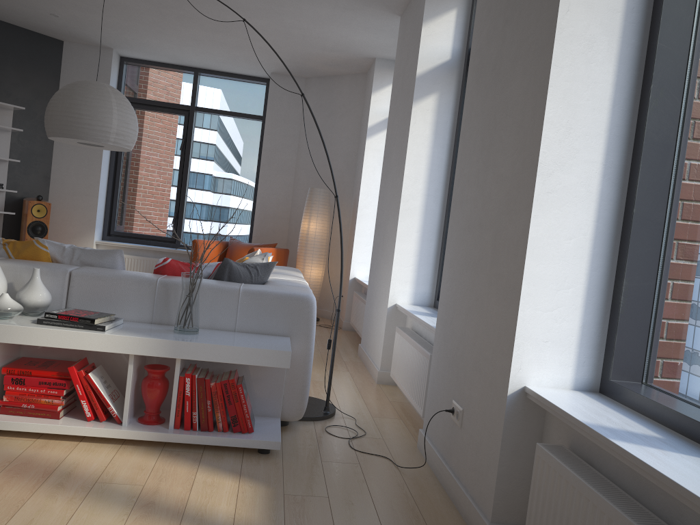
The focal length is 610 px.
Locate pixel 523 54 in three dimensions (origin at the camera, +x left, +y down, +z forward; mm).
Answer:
(-673, -805, 2344)

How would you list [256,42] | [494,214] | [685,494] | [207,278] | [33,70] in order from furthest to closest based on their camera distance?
[33,70] > [256,42] > [207,278] > [494,214] > [685,494]

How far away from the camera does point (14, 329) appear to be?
260cm

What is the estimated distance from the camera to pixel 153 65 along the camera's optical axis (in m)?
7.92

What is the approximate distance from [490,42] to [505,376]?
5.03 ft

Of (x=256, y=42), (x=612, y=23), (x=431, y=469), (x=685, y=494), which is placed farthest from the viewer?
(x=256, y=42)

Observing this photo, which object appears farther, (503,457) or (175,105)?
(175,105)

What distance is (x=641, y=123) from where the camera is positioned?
2.10 meters

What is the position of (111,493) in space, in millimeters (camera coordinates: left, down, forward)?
(884, 856, 2244)

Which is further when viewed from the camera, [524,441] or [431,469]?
[431,469]

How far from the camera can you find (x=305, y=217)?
23.1 feet

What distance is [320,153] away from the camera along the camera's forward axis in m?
7.63

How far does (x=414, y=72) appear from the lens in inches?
174

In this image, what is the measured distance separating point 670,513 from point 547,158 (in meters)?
1.16

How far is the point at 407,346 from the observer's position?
3.86m

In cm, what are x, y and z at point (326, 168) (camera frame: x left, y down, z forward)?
(29, -117, 756)

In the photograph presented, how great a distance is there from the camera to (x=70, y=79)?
24.6 feet

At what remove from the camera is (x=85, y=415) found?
8.96 feet

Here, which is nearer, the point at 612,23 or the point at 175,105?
the point at 612,23

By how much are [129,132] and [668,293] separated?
3.46 meters

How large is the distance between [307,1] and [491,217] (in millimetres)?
3519

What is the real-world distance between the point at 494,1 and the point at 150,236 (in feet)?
20.9

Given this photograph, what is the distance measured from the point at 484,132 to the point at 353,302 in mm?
3909
